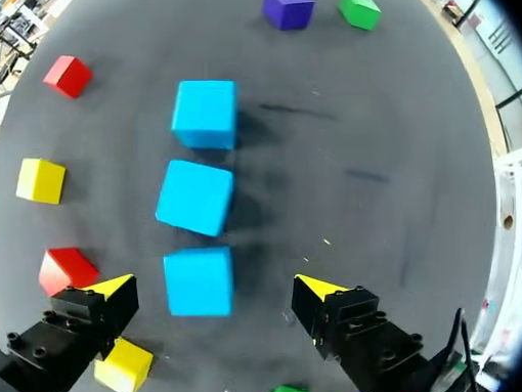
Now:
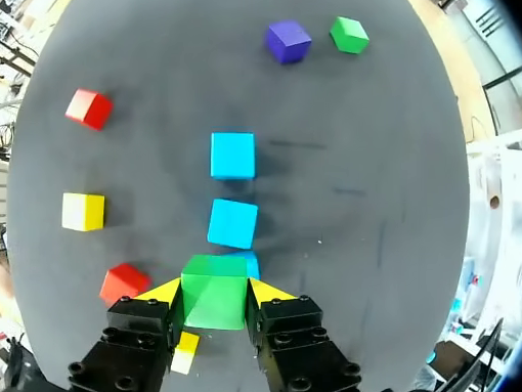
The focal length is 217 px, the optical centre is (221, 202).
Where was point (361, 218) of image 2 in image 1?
[381, 214]
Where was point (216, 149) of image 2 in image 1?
[183, 100]
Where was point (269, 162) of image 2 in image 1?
[258, 128]
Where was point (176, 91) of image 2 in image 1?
[157, 56]
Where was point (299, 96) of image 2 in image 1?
[299, 62]
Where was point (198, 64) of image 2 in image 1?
[185, 31]
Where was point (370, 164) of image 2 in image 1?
[389, 145]
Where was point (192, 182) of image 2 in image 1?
[159, 151]
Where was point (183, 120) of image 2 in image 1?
[159, 83]
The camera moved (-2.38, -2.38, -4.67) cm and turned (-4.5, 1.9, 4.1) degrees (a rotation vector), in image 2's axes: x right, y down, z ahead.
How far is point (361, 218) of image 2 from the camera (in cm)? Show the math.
Same point in image 1: (381, 214)
Lens distortion: too large to triangulate
Depth by eye ≈ 16.7 cm
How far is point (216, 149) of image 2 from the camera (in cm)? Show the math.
Same point in image 1: (183, 100)
Lens distortion: too large to triangulate
Depth by eye ≈ 14.4 cm
